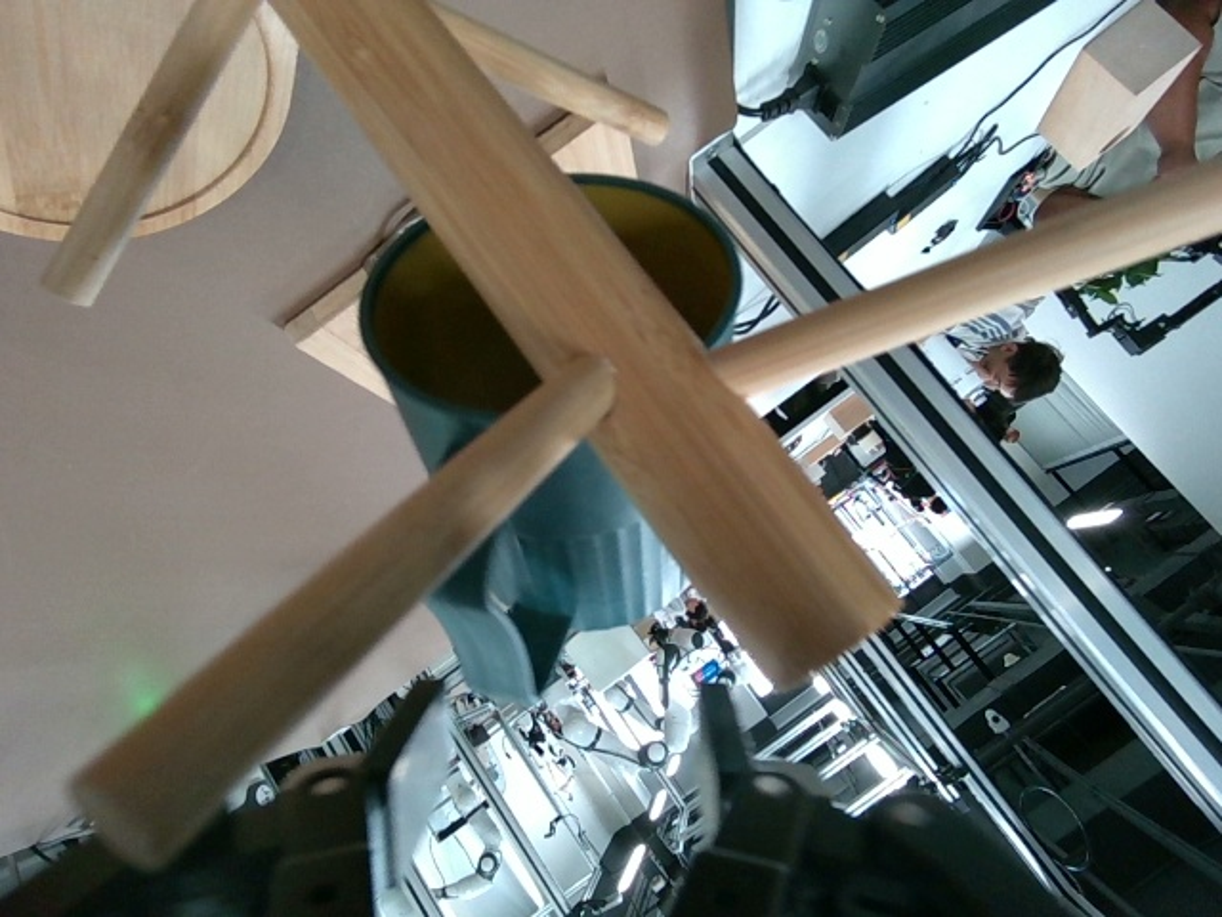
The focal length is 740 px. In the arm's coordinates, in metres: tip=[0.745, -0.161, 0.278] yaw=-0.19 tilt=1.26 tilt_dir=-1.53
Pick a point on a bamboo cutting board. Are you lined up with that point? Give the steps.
Bamboo cutting board: at (79, 58)
Where the gripper would land, going straight down: (527, 683)
Gap right in the image ≈ -0.010 m
Gap up in the image ≈ -0.019 m (measured in the arm's xy plane; from this camera angle, the point appears above the landing spot)
Image right, in the arm's axes = (cos(yaw), sin(yaw)) = (cos(-0.19), sin(-0.19)) = (0.982, -0.189)
Image up, in the arm's axes = (-sin(yaw), cos(yaw)) = (0.189, 0.982)
Move = gap right × image right + gap up × image up = -0.010 × (0.982, -0.189) + (-0.019) × (0.189, 0.982) = (-0.013, -0.017) m
Goal = tip + move = (0.745, -0.161) + (-0.013, -0.017) = (0.732, -0.178) m
Distance to move = √((-0.013)² + (-0.017)²) = 0.021 m
Lined up (within 0.02 m)? 0.021 ≥ 0.02, so no
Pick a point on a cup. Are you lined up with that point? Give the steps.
Cup: at (575, 562)
Where the gripper would land, going straight down: (527, 683)
Gap right in the image ≈ 0.025 m
Gap up in the image ≈ 0.015 m
Image right, in the arm's axes = (cos(yaw), sin(yaw)) = (cos(-0.19), sin(-0.19)) = (0.982, -0.189)
Image up, in the arm's axes = (-sin(yaw), cos(yaw)) = (0.189, 0.982)
Move = gap right × image right + gap up × image up = 0.025 × (0.982, -0.189) + 0.015 × (0.189, 0.982) = (0.027, 0.010) m
Goal = tip + move = (0.745, -0.161) + (0.027, 0.010) = (0.772, -0.151) m
Distance to move = √(0.027² + 0.010²) = 0.029 m
Lined up (within 0.02 m)? 0.029 ≥ 0.02, so no
